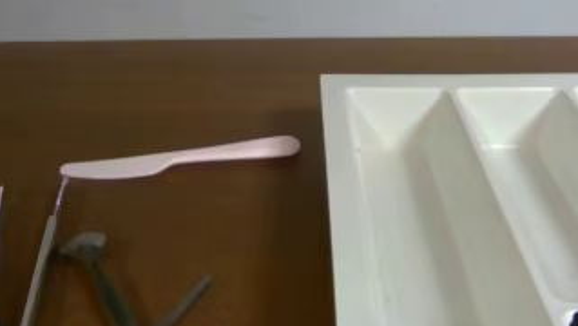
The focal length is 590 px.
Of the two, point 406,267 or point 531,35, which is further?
point 531,35

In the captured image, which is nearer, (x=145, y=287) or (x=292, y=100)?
(x=145, y=287)

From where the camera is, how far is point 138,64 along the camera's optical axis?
57.7 centimetres

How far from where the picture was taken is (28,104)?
1.687 feet

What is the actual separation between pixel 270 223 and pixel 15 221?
6.55 inches

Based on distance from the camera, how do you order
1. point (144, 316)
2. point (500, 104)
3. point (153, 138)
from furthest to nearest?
point (153, 138)
point (500, 104)
point (144, 316)

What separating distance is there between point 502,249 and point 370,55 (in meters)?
0.324

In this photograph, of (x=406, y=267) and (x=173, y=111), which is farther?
(x=173, y=111)

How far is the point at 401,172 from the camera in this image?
42.4 centimetres

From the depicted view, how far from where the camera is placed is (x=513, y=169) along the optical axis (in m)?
0.426

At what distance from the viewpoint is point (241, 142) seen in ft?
1.462

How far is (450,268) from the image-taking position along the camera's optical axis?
0.346m

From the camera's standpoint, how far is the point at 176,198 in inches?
15.82

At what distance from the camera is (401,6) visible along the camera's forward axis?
609 millimetres

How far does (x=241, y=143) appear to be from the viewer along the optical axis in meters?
0.444

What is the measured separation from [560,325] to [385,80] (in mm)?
226

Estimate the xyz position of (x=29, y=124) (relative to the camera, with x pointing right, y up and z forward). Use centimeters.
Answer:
(-21.5, 3.3, 48.7)

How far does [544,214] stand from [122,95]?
0.360 m

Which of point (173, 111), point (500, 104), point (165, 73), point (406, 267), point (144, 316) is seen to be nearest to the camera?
point (144, 316)

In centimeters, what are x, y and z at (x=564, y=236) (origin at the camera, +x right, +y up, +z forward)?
(17.2, -4.6, 36.8)

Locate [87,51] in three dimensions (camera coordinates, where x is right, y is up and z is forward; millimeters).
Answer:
(-210, 117, 609)

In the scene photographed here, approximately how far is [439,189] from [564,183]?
85 mm

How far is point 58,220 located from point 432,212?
24.3cm
